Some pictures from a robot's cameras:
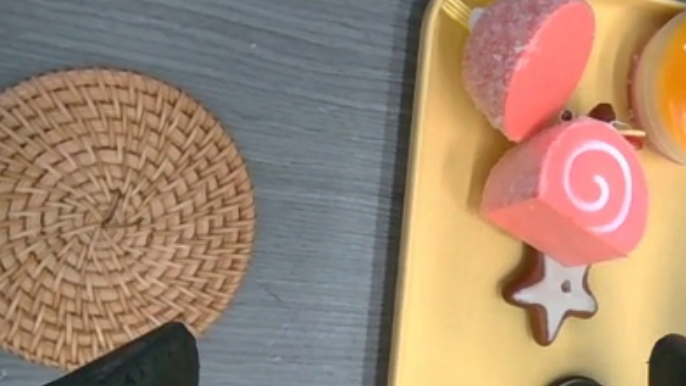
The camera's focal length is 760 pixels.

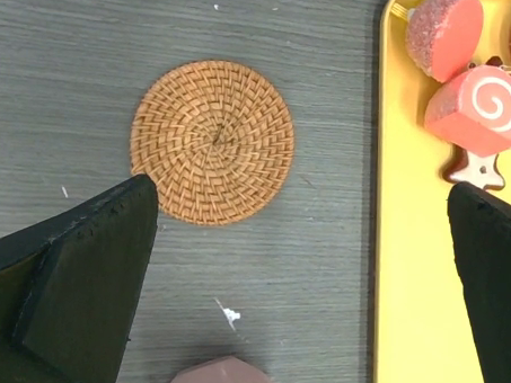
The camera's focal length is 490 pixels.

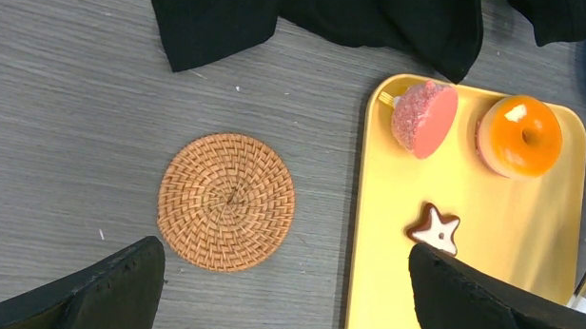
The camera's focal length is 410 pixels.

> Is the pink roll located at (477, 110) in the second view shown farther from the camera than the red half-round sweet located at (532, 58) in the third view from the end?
Yes
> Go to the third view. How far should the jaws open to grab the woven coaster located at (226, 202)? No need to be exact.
10 cm
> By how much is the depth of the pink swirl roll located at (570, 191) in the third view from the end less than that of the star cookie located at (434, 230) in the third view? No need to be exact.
5 cm
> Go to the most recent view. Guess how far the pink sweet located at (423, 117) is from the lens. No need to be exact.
28 cm
